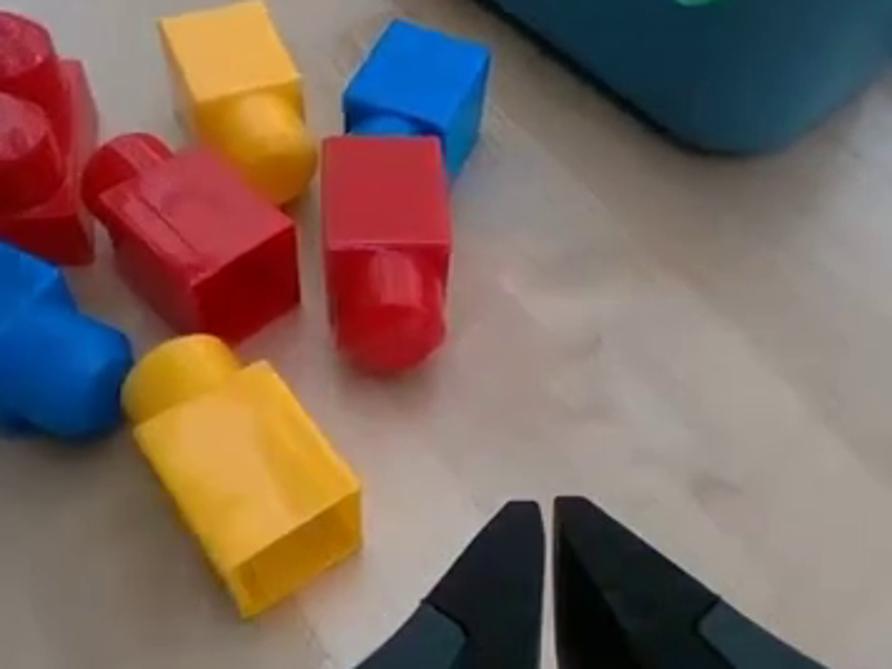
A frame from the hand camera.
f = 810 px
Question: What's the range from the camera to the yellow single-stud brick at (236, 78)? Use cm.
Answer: about 22.1 cm

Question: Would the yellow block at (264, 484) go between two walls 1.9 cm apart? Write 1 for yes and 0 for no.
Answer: 0

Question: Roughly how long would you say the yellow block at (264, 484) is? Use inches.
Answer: about 2.3 in

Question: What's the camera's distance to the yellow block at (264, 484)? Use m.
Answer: about 0.159 m

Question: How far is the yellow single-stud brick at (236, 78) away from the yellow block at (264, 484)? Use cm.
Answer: about 12.2 cm

